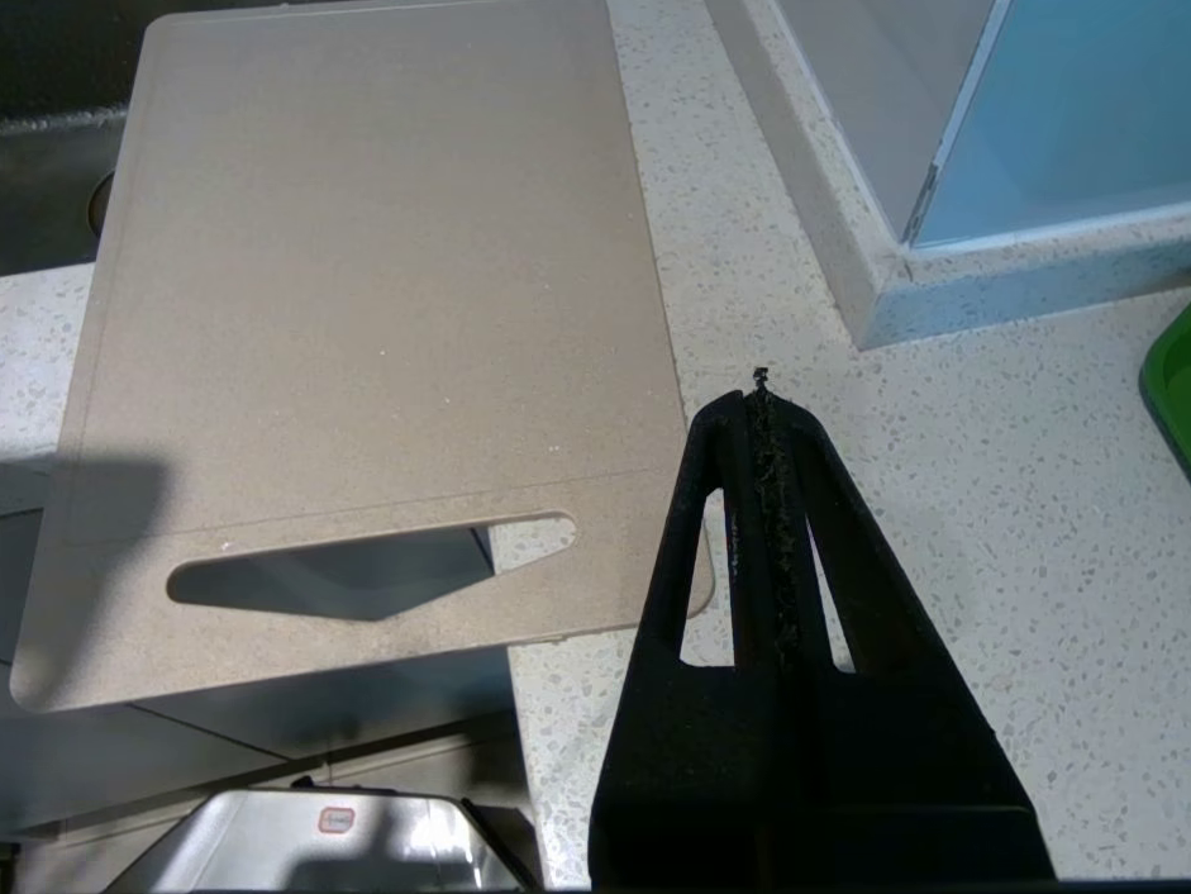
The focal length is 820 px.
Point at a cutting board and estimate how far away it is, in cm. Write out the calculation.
Pixel: (377, 352)
Edge pixels: (74, 365), (665, 322)
Span in the image = √((665 - 74)² + (365 - 322)²) = 593 px
Actual span ≈ 25.1 cm
Distance from the camera = focal length × actual span / span in the image = 820 × 25.1 / 593 = 34.7 cm
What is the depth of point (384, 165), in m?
0.397
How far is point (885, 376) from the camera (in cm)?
34.3
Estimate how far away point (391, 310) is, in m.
0.356
